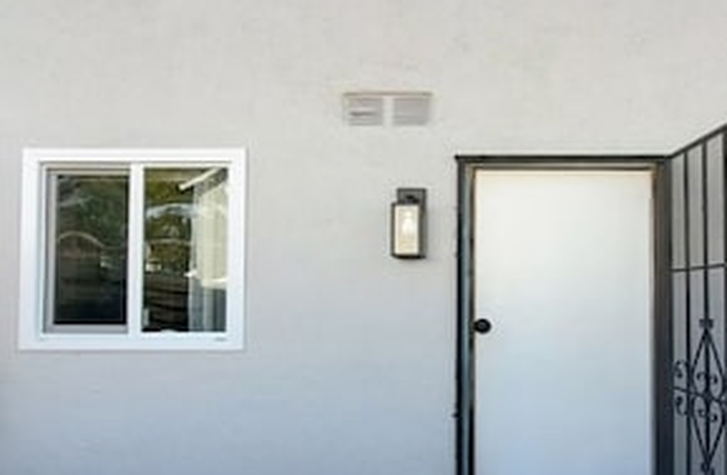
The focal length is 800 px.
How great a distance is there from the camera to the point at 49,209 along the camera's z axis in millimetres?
4009

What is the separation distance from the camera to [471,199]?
3.67 m

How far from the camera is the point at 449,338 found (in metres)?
3.57

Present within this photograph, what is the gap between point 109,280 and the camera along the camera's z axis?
3.93 m

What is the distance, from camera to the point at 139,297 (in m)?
3.86

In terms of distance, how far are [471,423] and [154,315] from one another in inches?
60.5

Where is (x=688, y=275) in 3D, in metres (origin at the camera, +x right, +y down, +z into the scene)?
(1.34, 0.15, 3.18)

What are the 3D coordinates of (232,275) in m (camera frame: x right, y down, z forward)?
(-0.57, 0.18, 3.76)

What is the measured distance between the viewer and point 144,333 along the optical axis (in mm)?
3833

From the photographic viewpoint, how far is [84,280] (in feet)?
13.0

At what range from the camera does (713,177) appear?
9.83 feet

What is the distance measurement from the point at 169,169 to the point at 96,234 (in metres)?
0.46

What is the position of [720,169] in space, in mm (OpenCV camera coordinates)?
(1350, -260, 2923)

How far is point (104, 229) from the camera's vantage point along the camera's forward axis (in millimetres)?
3975

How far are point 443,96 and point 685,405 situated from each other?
1730 mm
